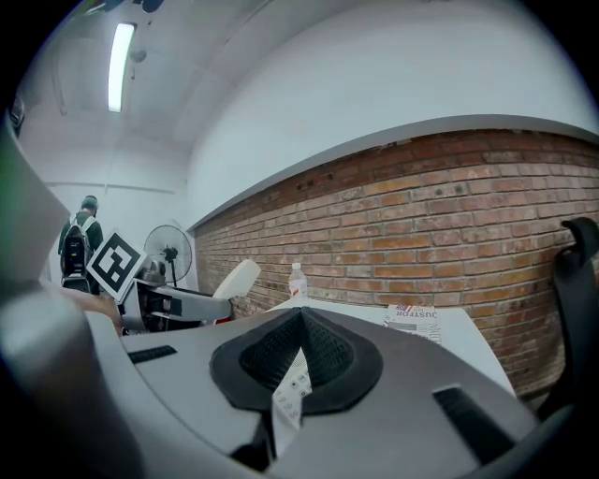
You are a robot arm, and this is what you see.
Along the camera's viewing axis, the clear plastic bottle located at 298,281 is 52.4 cm out.
